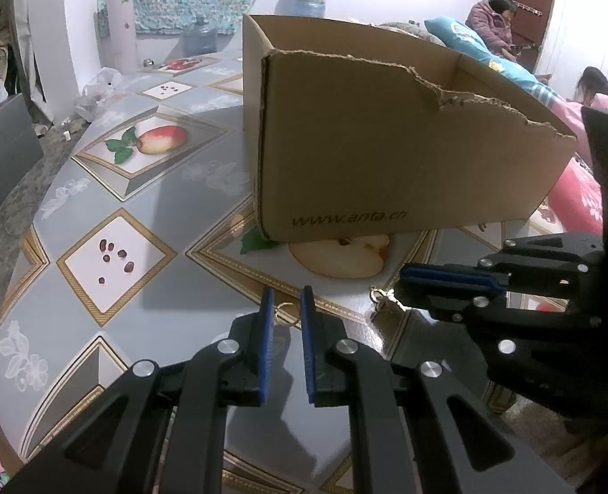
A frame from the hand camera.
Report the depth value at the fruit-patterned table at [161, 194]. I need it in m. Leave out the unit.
0.184
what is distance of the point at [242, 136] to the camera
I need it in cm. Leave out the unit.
24.3
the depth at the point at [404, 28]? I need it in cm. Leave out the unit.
65.3
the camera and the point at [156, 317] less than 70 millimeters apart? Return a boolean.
False
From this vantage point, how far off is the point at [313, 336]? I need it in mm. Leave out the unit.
88
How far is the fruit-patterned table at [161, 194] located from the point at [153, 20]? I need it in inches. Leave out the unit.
81.8
